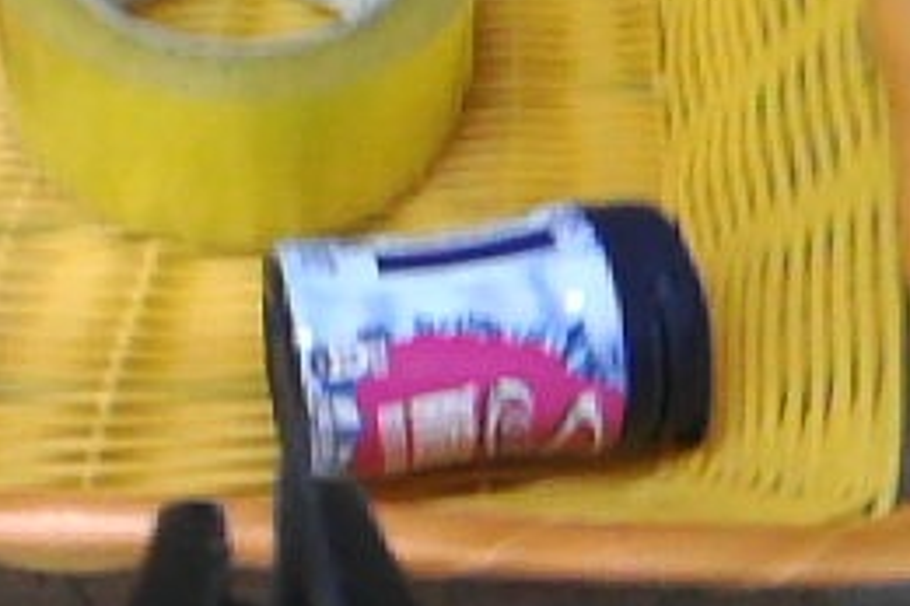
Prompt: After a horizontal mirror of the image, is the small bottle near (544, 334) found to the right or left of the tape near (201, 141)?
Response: left

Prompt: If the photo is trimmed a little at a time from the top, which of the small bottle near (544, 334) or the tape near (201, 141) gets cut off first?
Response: the tape

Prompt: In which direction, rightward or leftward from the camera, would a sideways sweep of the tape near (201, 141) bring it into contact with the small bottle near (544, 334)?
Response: rightward

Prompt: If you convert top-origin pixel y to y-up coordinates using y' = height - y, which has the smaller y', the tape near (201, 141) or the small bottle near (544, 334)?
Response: the small bottle

